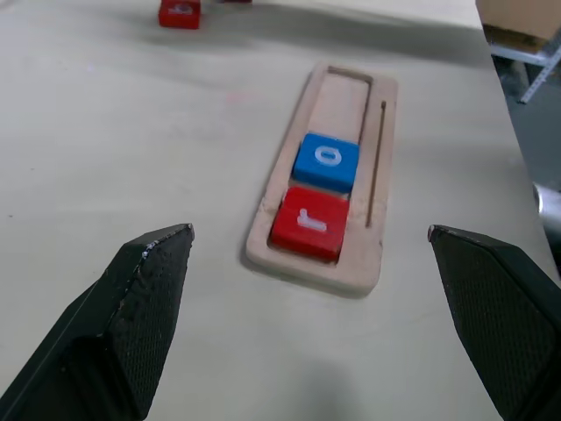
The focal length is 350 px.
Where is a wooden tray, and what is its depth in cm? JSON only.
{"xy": [345, 104], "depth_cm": 23.3}
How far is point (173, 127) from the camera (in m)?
0.202
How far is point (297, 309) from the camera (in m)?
0.143
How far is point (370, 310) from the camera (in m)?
0.146
